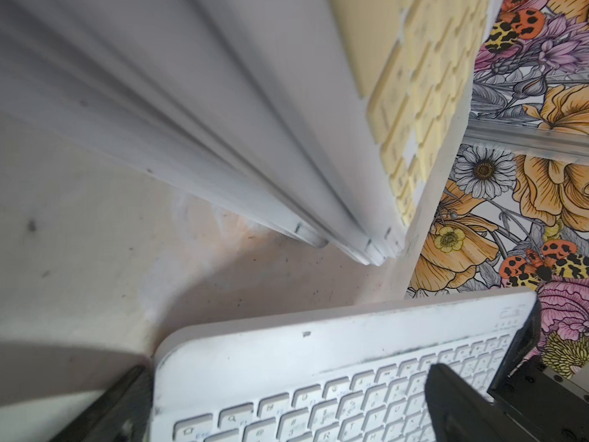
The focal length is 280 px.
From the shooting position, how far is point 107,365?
83 mm

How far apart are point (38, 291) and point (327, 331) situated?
9.7 cm

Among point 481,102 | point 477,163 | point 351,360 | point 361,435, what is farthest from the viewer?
point 477,163

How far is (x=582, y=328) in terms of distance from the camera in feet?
1.763

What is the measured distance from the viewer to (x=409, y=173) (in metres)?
0.103

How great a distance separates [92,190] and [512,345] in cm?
29.0

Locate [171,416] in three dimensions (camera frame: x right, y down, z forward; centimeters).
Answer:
(-4.3, 6.4, 9.8)

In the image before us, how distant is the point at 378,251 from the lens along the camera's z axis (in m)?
0.112

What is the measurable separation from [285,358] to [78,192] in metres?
0.090

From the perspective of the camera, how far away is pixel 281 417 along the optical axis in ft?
0.407

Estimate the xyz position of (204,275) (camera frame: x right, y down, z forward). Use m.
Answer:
(-0.033, 0.019, 0.104)

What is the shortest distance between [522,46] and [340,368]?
1.735 feet

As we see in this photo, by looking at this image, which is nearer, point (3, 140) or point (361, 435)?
point (3, 140)

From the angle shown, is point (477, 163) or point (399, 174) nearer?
point (399, 174)

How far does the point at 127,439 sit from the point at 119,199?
0.066m

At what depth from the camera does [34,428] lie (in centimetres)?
7.1

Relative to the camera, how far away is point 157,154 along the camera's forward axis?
0.075 metres

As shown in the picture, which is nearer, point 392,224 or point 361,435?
point 392,224

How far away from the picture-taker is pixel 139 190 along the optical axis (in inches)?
2.95

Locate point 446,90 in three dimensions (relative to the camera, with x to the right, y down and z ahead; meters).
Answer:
(0.060, -0.048, 0.112)

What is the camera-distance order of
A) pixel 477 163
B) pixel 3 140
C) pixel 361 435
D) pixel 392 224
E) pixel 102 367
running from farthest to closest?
pixel 477 163
pixel 361 435
pixel 392 224
pixel 102 367
pixel 3 140

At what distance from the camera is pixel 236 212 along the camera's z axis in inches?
4.20

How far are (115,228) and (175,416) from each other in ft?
0.224
